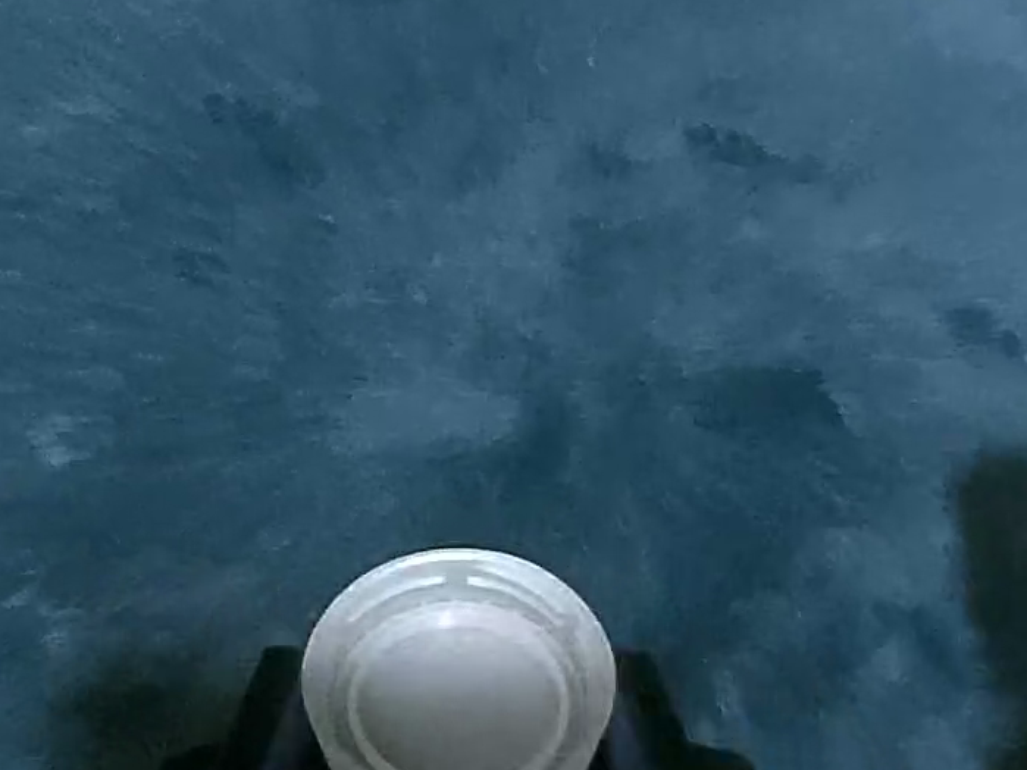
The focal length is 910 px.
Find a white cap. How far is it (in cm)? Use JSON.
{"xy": [456, 720], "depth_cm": 11.8}
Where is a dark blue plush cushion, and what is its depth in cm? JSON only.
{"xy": [472, 131], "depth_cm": 20.1}
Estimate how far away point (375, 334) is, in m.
0.17
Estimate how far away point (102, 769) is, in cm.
12.6
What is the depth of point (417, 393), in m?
0.17
